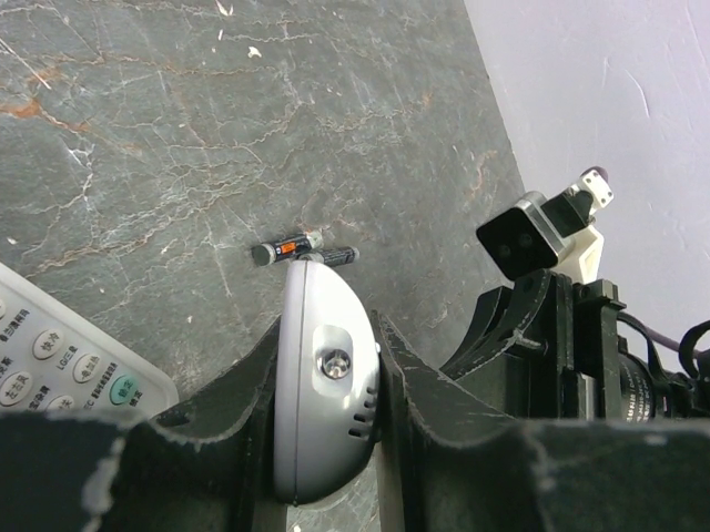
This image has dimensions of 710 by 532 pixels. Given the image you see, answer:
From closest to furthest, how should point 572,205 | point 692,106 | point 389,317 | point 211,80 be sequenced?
1. point 211,80
2. point 572,205
3. point 389,317
4. point 692,106

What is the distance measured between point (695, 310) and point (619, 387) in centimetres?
52.3

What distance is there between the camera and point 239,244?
208 millimetres

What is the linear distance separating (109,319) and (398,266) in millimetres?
199

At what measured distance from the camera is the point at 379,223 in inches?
12.35

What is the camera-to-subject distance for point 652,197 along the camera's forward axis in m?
0.643

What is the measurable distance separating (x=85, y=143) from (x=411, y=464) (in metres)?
0.155

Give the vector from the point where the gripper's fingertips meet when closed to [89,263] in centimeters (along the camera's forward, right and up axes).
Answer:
(0.3, -8.0, 2.1)

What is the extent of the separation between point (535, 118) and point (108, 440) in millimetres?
768

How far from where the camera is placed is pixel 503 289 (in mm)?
261

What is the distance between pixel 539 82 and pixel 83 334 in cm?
72.8

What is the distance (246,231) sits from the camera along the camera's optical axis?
21.5cm

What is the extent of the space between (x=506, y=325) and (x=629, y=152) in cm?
54.8

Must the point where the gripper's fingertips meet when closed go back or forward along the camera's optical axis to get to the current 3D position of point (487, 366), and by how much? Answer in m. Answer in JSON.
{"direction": "forward", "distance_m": 0.058}

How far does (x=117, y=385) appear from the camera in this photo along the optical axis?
12.7 cm

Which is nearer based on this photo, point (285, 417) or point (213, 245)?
point (285, 417)

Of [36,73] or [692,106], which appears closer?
[36,73]

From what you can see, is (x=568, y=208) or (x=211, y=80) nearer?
(x=211, y=80)

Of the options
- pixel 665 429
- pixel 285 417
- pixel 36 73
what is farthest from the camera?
pixel 36 73

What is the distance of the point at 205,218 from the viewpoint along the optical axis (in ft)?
0.646

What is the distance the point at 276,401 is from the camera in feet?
0.289

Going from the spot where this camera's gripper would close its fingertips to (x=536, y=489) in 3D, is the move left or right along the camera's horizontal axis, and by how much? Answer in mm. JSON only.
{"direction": "right", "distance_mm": 20}

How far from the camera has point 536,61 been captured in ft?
2.301

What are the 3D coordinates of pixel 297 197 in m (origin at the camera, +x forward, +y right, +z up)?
(0.250, -0.030, 0.036)

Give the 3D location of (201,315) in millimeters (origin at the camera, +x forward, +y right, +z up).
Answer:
(182, -59, -19)

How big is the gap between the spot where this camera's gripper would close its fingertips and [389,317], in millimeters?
147

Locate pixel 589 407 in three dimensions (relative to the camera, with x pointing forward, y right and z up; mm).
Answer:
(207, 100, -61)
